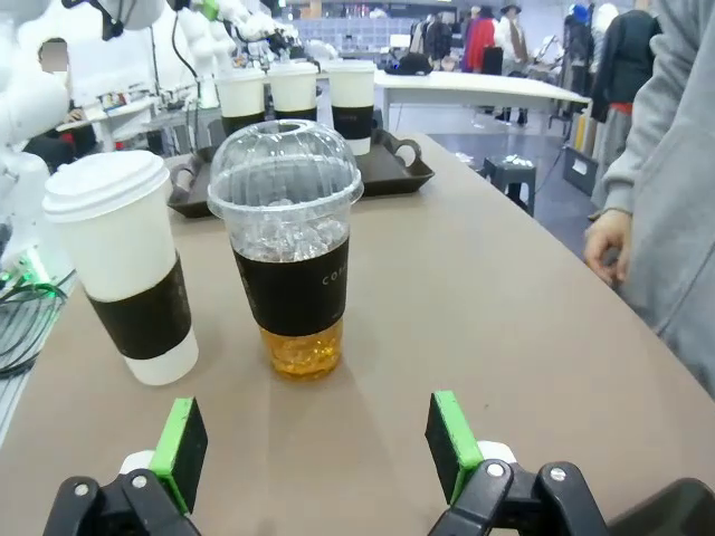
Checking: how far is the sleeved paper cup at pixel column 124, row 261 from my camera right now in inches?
8.6 in or so.

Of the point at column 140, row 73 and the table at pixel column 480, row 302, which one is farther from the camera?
The point at column 140, row 73 is the farther one.

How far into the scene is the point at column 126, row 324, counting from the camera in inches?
Approximately 9.5 in.

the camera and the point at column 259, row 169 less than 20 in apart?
yes

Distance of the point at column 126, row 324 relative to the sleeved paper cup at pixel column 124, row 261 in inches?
About 1.9 in.

